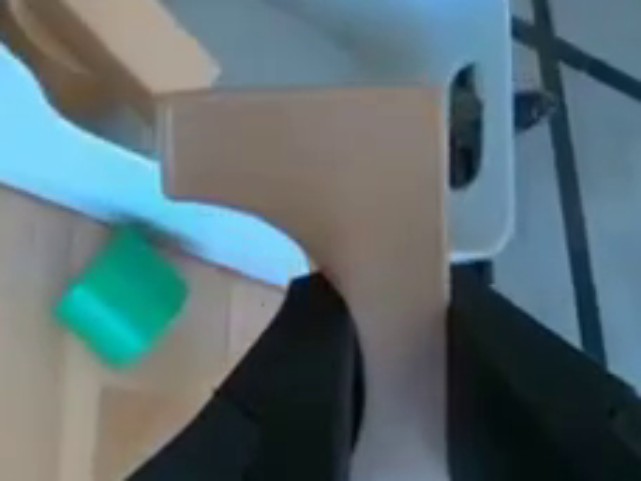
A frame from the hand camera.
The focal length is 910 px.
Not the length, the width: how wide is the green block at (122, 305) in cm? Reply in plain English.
Approximately 3.2 cm.
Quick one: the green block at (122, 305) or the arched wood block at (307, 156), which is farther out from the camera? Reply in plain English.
I think the green block.
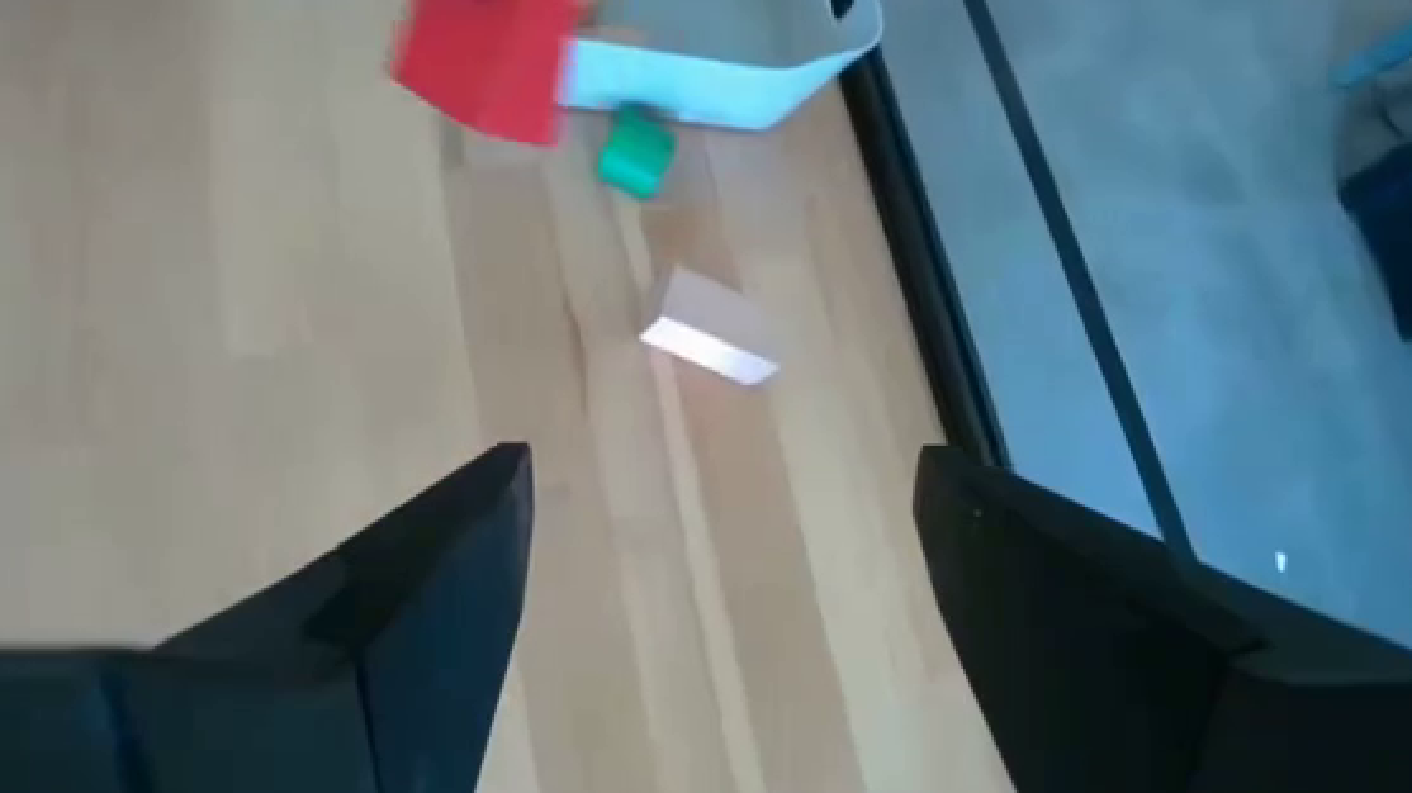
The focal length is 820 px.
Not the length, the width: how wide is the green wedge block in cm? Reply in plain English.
Approximately 3.1 cm.
